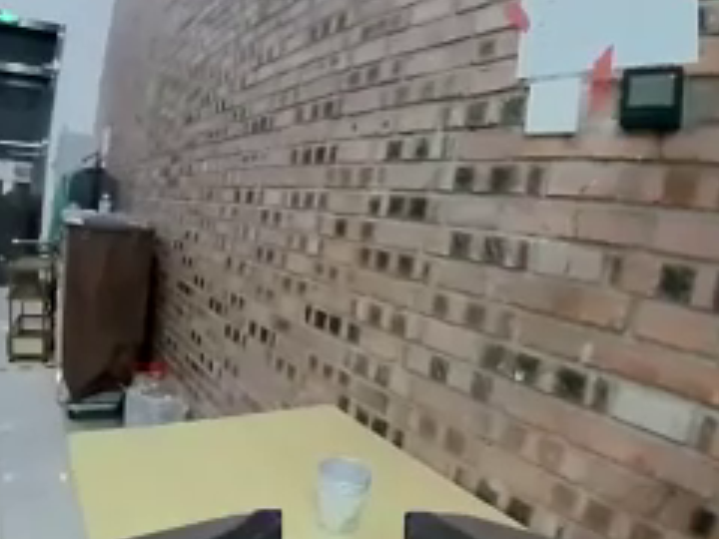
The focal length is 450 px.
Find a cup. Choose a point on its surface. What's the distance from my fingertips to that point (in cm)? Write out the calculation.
Where the fingertips would meet: at (365, 506), depth ≈ 11.0 cm
Cup: at (340, 495), depth ≈ 58.4 cm
Ahead = object depth − fingertip depth = 58.4 − 11.0 = 47.4 cm
Right of the fingertips ≈ -0.1 cm
Down from the fingertips ≈ 21.5 cm
Distance = √(ahead² + right² + down²) = √(47.4² + (-0.1)² + 21.5²) = 52.0 cm
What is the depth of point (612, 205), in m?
0.586
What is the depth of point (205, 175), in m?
1.836
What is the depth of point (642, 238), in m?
0.553
